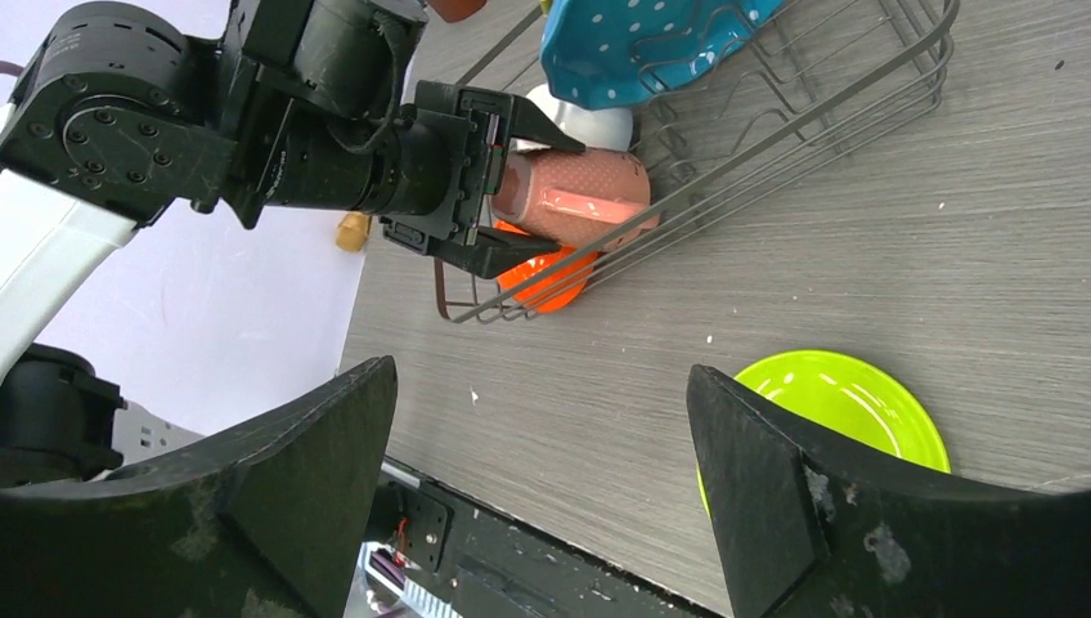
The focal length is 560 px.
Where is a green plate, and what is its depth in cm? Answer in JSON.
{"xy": [820, 383], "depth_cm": 35.9}
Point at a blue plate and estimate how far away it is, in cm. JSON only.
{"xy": [627, 48], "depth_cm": 42.8}
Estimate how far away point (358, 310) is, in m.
0.826
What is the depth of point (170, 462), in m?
0.080
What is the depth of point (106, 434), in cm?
37.4
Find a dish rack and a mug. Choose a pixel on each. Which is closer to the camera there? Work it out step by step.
Dish rack: at (767, 103), depth ≈ 44.1 cm
Mug: at (574, 193), depth ≈ 38.5 cm
Depths: 38.5 < 44.1
Closer to the camera: mug
